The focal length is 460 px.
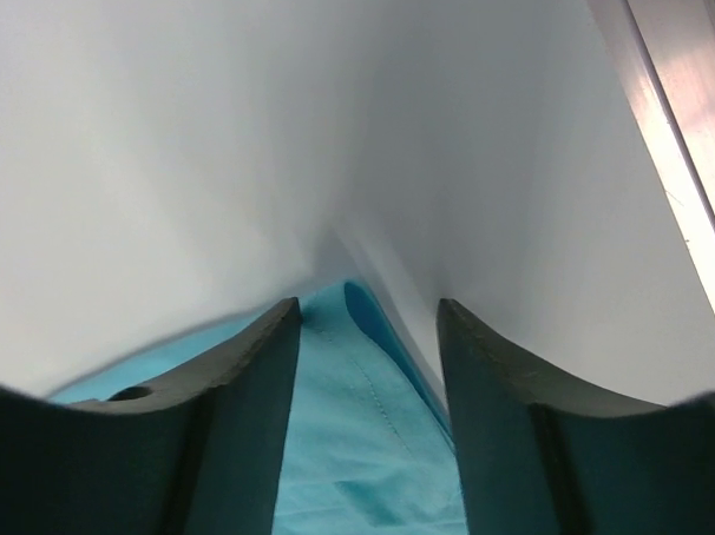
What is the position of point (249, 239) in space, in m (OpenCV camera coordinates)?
(-0.036, -0.010, 0.152)

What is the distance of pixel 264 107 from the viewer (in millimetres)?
132

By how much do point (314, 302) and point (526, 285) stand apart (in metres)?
0.065

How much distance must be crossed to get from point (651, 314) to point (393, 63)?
0.098 metres

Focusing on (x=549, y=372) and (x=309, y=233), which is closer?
(x=549, y=372)

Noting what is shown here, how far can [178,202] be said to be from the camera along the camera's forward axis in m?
0.155

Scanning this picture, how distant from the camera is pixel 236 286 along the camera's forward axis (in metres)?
0.162

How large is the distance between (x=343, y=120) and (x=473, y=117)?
35 mm

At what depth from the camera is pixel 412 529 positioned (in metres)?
0.170

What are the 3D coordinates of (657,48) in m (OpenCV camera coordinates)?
(0.072, -0.052, 0.106)

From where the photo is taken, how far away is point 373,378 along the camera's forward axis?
152 millimetres

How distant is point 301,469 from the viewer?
0.174 metres

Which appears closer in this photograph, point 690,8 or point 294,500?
point 690,8

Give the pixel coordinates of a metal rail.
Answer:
[695, 126]

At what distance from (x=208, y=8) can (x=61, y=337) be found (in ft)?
0.523

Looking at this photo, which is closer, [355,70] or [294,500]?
[355,70]

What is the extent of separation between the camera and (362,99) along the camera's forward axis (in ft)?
0.402

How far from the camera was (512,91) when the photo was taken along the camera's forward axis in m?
0.111
